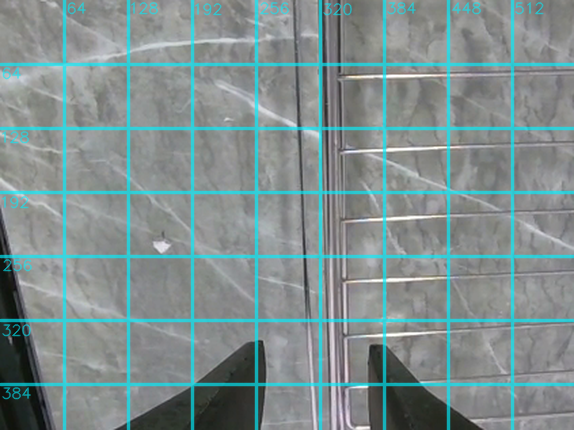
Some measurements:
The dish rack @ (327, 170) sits 12.6 cm from the gripper's fingertips.
